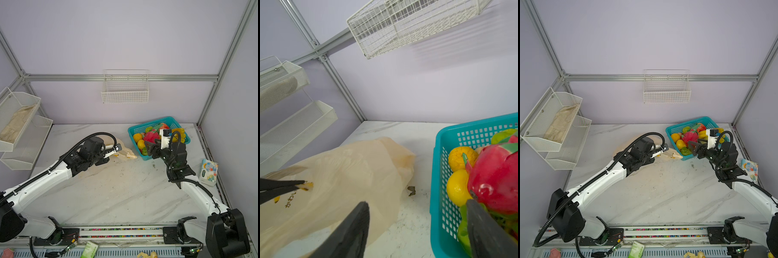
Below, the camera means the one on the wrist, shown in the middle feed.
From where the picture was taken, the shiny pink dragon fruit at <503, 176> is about sixteen centimetres away.
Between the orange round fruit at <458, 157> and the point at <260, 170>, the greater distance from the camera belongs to the point at <260, 170>.
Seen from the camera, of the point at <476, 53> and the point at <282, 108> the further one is the point at <282, 108>.
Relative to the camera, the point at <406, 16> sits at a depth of thirty-nine centimetres.
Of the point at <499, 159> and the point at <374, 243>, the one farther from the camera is the point at <374, 243>.
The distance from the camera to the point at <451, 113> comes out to fifty-one centimetres.
